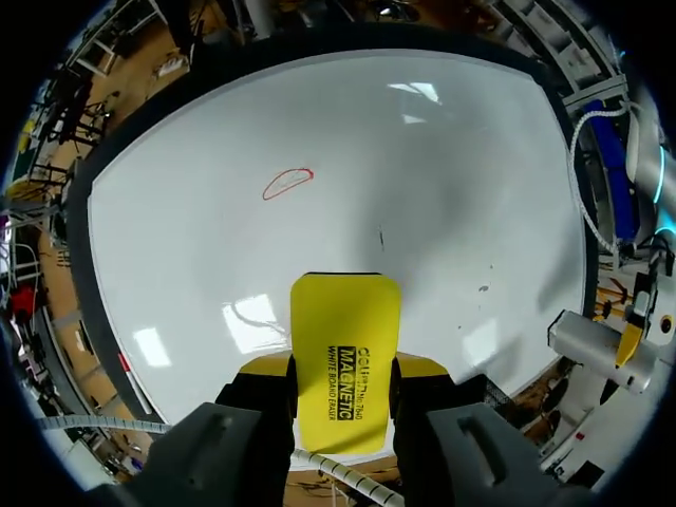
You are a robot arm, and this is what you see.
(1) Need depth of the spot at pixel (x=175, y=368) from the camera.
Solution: Approximately 217 mm.
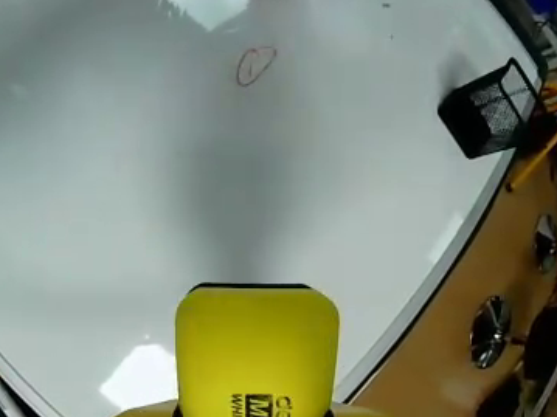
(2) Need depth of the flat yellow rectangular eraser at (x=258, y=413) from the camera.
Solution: Approximately 76 mm.
